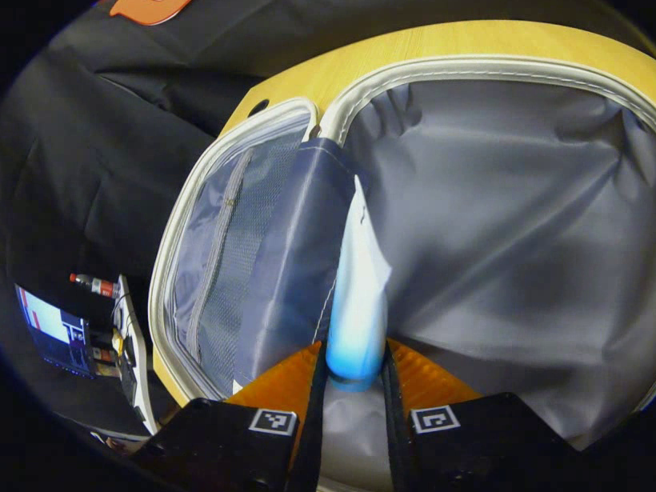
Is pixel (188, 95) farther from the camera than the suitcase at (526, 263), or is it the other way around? pixel (188, 95)
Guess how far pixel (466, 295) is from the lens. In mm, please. 123
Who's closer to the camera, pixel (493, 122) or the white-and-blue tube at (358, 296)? white-and-blue tube at (358, 296)
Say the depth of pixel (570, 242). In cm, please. 9.2
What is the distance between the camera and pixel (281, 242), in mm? 121
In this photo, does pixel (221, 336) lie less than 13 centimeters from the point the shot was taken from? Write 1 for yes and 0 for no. 0
